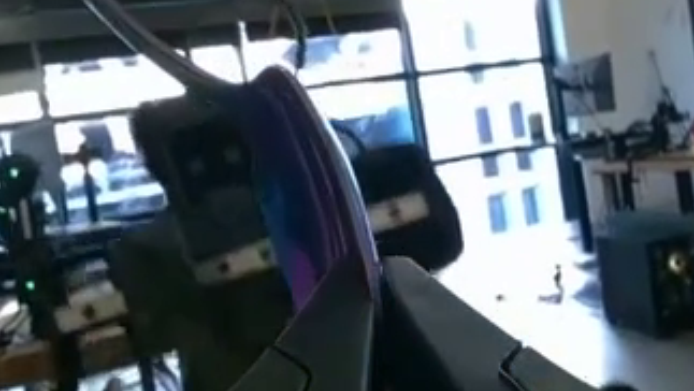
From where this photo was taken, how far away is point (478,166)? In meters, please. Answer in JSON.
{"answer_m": 5.312}
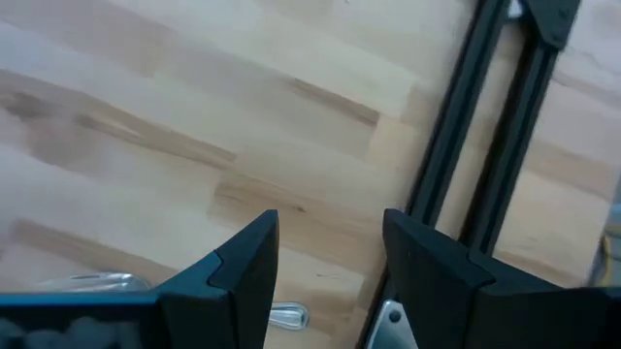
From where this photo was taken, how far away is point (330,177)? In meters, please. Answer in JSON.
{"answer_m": 0.259}
